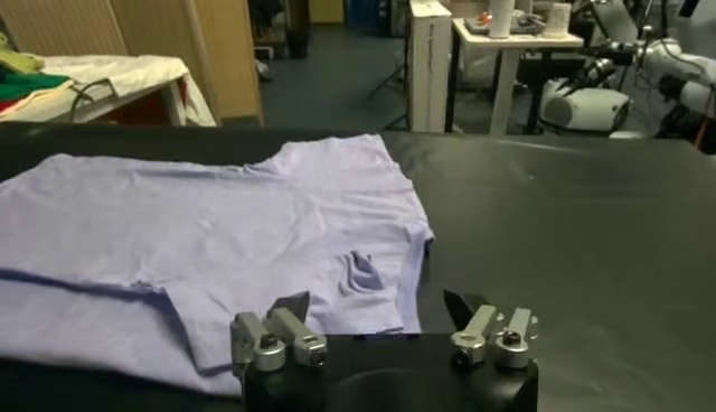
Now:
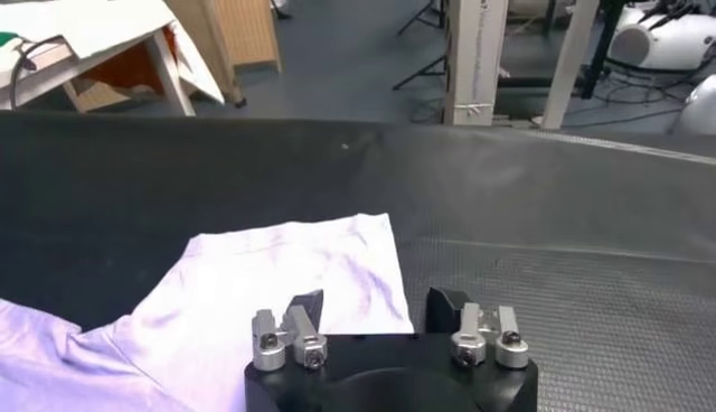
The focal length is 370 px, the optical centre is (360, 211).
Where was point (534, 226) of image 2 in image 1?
[438, 171]
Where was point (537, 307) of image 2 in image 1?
[434, 200]
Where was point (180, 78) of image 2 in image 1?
[187, 119]
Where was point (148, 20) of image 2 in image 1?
[168, 72]
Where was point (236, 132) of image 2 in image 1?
[259, 134]
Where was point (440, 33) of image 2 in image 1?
[402, 96]
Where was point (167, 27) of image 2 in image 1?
[181, 78]
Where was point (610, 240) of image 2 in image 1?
[477, 176]
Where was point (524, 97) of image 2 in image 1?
hidden
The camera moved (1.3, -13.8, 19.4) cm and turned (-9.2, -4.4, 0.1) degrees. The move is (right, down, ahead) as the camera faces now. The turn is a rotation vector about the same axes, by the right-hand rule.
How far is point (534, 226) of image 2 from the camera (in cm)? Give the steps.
Match in image 1: (438, 171)
Lens distortion: small
Corrected for the turn = (438, 171) rotated by (9.2, 4.4, -0.1) degrees = (471, 108)
Disparity in y = 108 - 226 = -118 px
Pixels from centre = 108 - 211 = -103 px
Depth = (focal length × move down - pixels from centre × move ahead) / disparity = (370 × (-13.8) - (-103) × 19.4) / (-118) = (-5106 - (-1998.2)) / (-118) = -3107.8 / (-118) = 26.3 cm
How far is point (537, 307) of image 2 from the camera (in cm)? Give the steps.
Match in image 1: (434, 200)
Lens distortion: small
Corrected for the turn = (434, 200) rotated by (9.2, 4.4, -0.1) degrees = (466, 139)
Disparity in y = 139 - 307 = -168 px
Pixels from centre = 139 - 211 = -72 px
Depth = (focal length × move down - pixels from centre × move ahead) / disparity = (370 × (-13.8) - (-72) × 19.4) / (-168) = (-5106 - (-1396.8)) / (-168) = -3709.2 / (-168) = 22.1 cm
